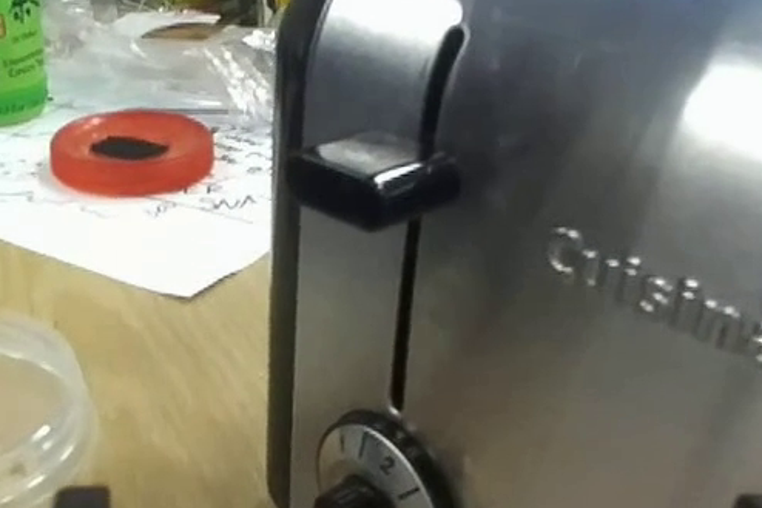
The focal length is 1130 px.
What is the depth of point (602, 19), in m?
0.22
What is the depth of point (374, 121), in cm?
25.8
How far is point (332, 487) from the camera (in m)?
0.30
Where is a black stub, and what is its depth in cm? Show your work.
Location: (124, 149)
Edge pixels: (88, 149), (168, 149)
Span in the image = 168 - 88 = 80 px
True span: about 4.2 cm
Depth = focal length * true span / span in the image = 1130 * 4.2 / 80 = 59.3 cm
